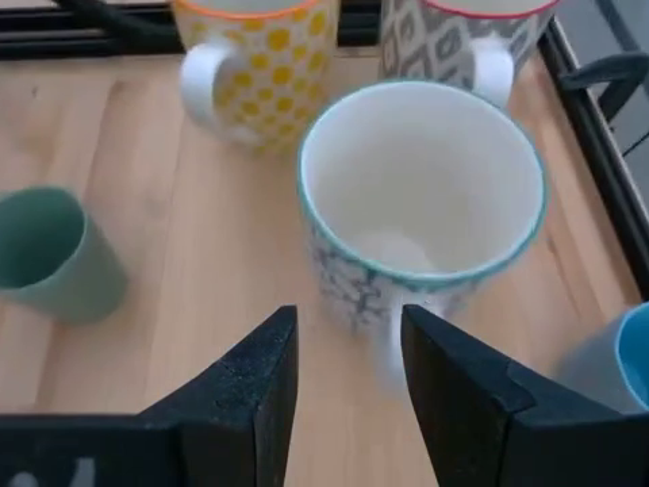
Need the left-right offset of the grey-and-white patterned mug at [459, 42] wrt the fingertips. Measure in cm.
5.6 centimeters to the right
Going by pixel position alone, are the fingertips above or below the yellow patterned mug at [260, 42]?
Below
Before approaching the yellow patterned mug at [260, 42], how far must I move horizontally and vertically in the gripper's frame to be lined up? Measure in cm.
3.5 centimeters to the left; 7.1 centimeters up
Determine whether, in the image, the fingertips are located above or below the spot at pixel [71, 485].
Above
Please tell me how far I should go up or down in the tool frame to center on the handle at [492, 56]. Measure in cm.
6.5 centimeters up
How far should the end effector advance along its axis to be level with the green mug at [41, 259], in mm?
254 millimeters
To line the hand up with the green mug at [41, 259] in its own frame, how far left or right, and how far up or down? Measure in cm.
24.8 centimeters to the left; 9.0 centimeters down
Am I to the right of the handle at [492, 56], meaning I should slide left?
No
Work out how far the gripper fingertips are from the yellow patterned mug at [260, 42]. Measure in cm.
14.6 centimeters
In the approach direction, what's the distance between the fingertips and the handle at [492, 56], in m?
0.115 meters
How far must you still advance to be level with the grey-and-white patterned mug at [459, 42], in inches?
4.9 inches
